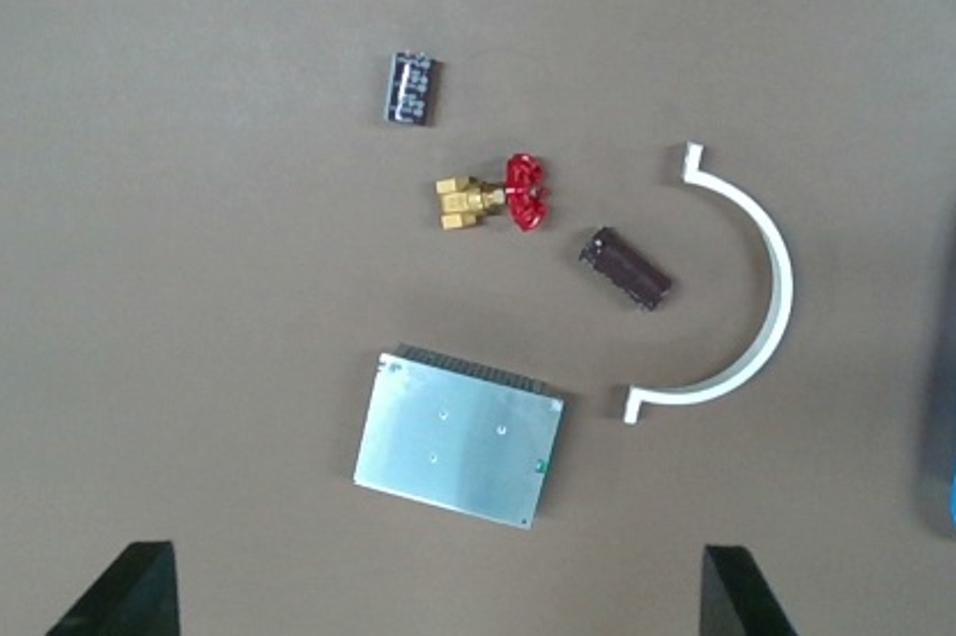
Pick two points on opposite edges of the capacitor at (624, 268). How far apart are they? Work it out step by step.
Physical size ≈ 6.4 cm
Edge pixels: (589, 239), (662, 299)
Size in pixels = √((662 - 589)² + (299 - 239)²) = 94 px
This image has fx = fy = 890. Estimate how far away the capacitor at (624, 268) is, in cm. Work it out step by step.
Distance from the camera = focal length · physical size / size in pixels = 890 · 6.4 / 94 = 60.6 cm
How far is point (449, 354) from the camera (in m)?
0.648
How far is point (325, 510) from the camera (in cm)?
67.3
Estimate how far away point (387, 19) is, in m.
0.618
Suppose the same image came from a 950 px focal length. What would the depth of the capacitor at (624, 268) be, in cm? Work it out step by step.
Distance from the camera = focal length · physical size / size in pixels = 950 · 6.4 / 94 = 64.7 cm
